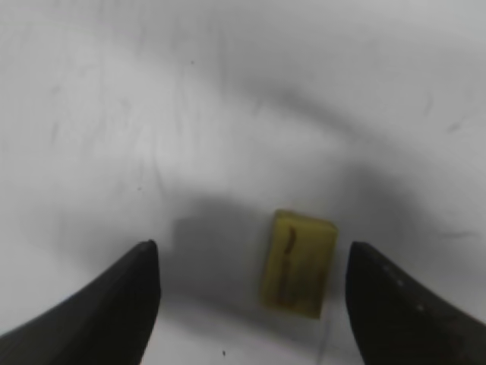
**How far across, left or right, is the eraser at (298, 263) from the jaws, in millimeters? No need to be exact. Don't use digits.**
Seventeen millimetres to the right.

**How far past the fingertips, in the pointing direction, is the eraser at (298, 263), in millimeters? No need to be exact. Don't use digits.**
Eight millimetres.

